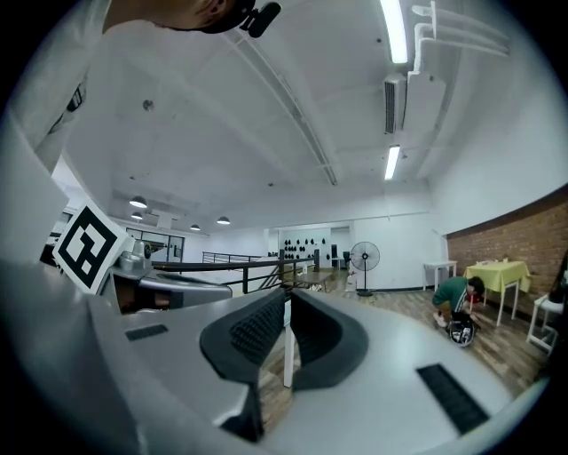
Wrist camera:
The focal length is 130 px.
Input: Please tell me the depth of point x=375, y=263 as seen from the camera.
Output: Around 10.0 feet.
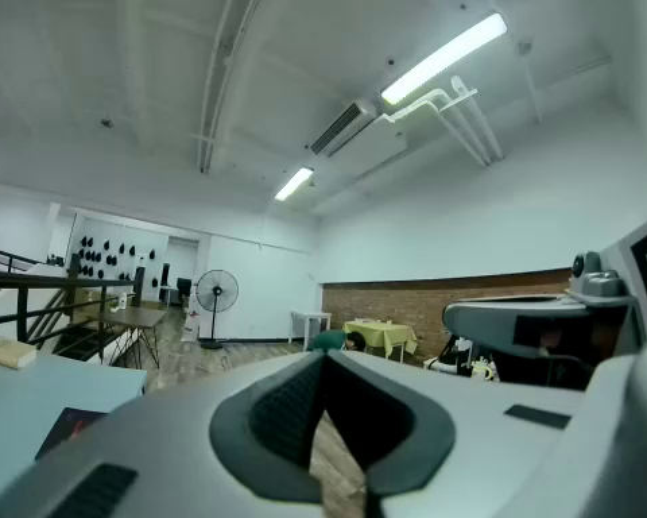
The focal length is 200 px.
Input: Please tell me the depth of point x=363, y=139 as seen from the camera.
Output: Around 6.3 feet.
